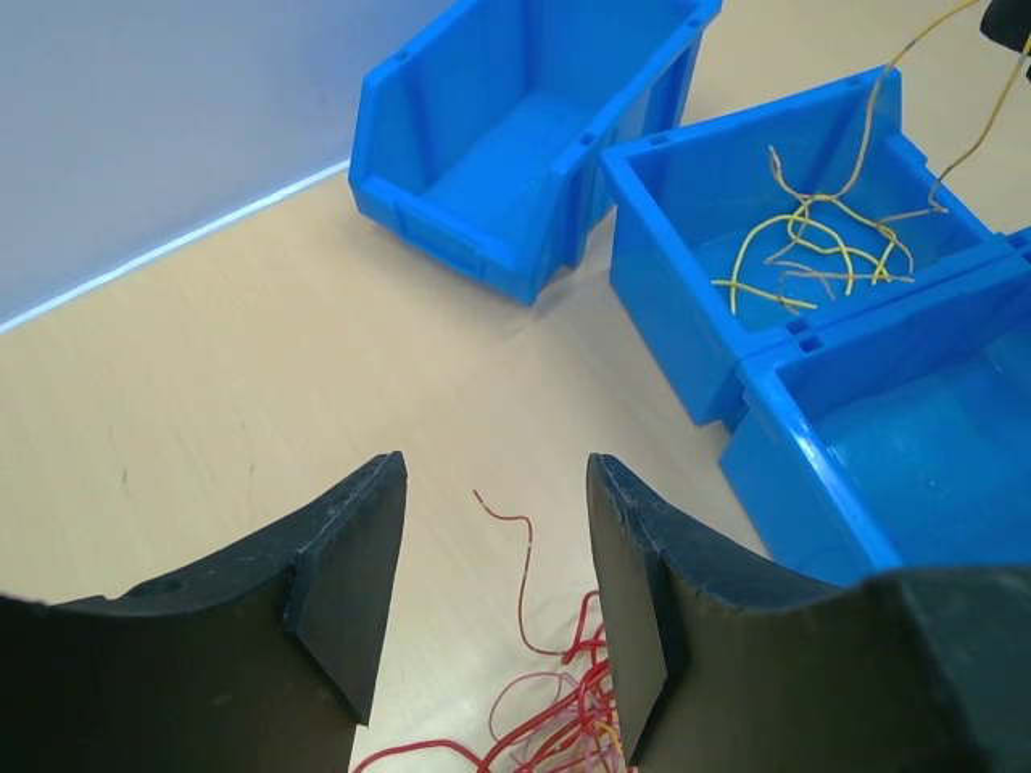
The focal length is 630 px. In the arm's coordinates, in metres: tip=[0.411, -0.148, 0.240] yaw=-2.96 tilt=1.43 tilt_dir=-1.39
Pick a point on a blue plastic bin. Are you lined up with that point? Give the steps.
Blue plastic bin: at (488, 119)
Spot straight below the gripper: (526, 637)
Error right in the picture: about -0.026 m
Error up in the picture: about 0.395 m
Picture right, in the arm's axes = (cos(yaw), sin(yaw)) = (cos(-2.96), sin(-2.96)) = (-0.984, -0.181)
Picture up, in the arm's axes = (-sin(yaw), cos(yaw)) = (0.181, -0.984)
Move = error right * picture right + error up * picture up = -0.026 * (-0.984, -0.181) + 0.395 * (0.181, -0.984) = (0.097, -0.384) m
New position = tip + move = (0.411, -0.148) + (0.097, -0.384) = (0.508, -0.532) m
Length of the move = sqrt(0.097^2 + (-0.384)^2) = 0.396 m
Lined up (within 0.02 m)? 0.396 >= 0.02, so no
